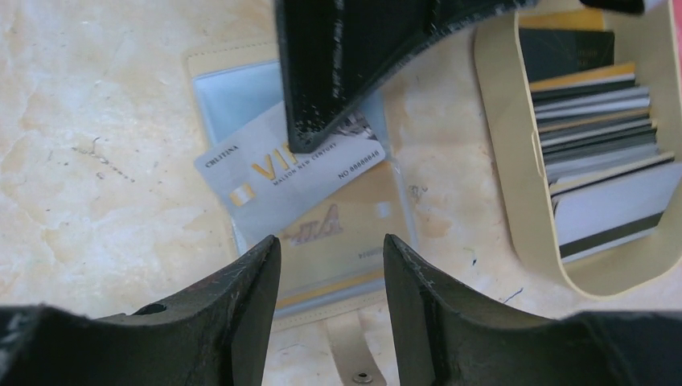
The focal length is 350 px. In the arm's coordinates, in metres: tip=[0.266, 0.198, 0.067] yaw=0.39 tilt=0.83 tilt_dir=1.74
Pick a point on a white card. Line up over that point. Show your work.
White card: at (271, 182)
Going straight down, the gripper lands at: (316, 230)
Offset right in the image: about -0.023 m
Offset up in the image: about 0.025 m
Image right, in the arm's axes = (cos(yaw), sin(yaw)) = (cos(0.39), sin(0.39)) = (0.925, 0.380)
Image up, in the arm's axes = (-sin(yaw), cos(yaw)) = (-0.380, 0.925)
Move = offset right * image right + offset up * image up = -0.023 * (0.925, 0.380) + 0.025 * (-0.380, 0.925) = (-0.031, 0.014) m
Target = tip + move = (0.266, 0.198) + (-0.031, 0.014) = (0.235, 0.212) m
Distance to move = sqrt((-0.031)^2 + 0.014^2) = 0.034 m
Lined up before the move (within 0.02 m)? 0.034 >= 0.02, so no
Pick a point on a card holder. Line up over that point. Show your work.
Card holder: at (332, 240)
Going straight down, the gripper lands at: (316, 230)
Offset right in the image: about 0.008 m
Offset up in the image: about -0.006 m
Image right, in the arm's axes = (cos(yaw), sin(yaw)) = (cos(0.39), sin(0.39)) = (0.925, 0.380)
Image up, in the arm's axes = (-sin(yaw), cos(yaw)) = (-0.380, 0.925)
Move = offset right * image right + offset up * image up = 0.008 * (0.925, 0.380) + (-0.006) * (-0.380, 0.925) = (0.010, -0.003) m
Target = tip + move = (0.266, 0.198) + (0.010, -0.003) = (0.276, 0.195) m
Distance to move = sqrt(0.010^2 + (-0.003)^2) = 0.010 m
Lined up before the move (within 0.02 m)? 0.010 < 0.02, so yes
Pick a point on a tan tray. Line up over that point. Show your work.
Tan tray: at (610, 273)
Going straight down, the gripper lands at: (316, 230)
Offset right in the image: about 0.180 m
Offset up in the image: about -0.030 m
Image right, in the arm's axes = (cos(yaw), sin(yaw)) = (cos(0.39), sin(0.39)) = (0.925, 0.380)
Image up, in the arm's axes = (-sin(yaw), cos(yaw)) = (-0.380, 0.925)
Move = offset right * image right + offset up * image up = 0.180 * (0.925, 0.380) + (-0.030) * (-0.380, 0.925) = (0.178, 0.041) m
Target = tip + move = (0.266, 0.198) + (0.178, 0.041) = (0.444, 0.239) m
Distance to move = sqrt(0.178^2 + 0.041^2) = 0.183 m
Lined up before the move (within 0.02 m)? 0.183 >= 0.02, so no
